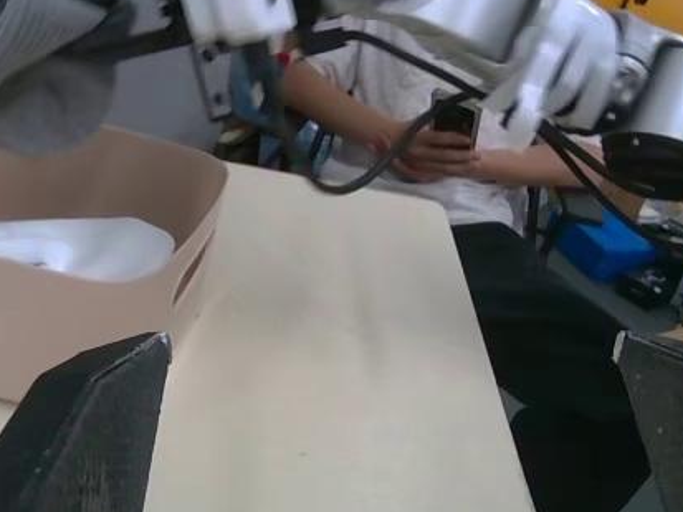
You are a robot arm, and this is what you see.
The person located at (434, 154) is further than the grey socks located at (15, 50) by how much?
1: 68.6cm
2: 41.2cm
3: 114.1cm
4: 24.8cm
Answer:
1
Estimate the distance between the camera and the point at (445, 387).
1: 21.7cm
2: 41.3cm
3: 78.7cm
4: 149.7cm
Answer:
2
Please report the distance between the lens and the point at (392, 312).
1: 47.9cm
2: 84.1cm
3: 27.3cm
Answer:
1
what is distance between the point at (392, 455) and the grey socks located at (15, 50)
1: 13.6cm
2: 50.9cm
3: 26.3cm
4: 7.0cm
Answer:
3
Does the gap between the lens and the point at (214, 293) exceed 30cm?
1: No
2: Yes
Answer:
2
